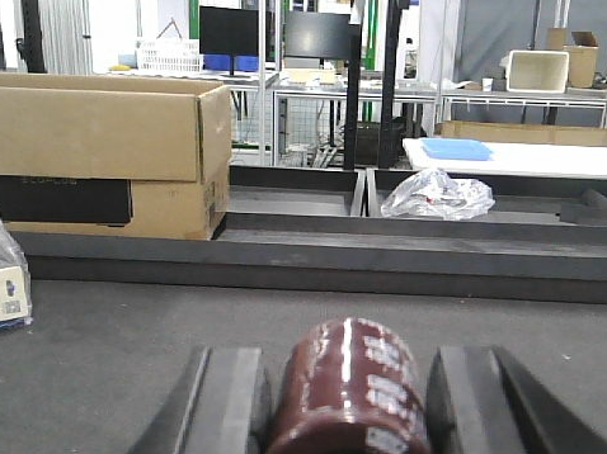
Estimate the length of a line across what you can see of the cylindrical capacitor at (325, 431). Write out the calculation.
Physical size ≈ 2.4 cm
Opposite edges: (271, 431), (426, 431)
Size in the image = 426 - 271 = 155 px
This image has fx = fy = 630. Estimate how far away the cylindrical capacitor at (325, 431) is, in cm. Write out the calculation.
Depth = focal length · physical size / size in the image = 630 · 2.4 / 155 = 9.8 cm
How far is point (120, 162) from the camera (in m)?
0.923
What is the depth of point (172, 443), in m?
0.086
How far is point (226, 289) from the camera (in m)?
0.944
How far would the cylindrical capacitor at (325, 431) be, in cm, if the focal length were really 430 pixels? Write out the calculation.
Depth = focal length · physical size / size in the image = 430 · 2.4 / 155 = 6.7 cm
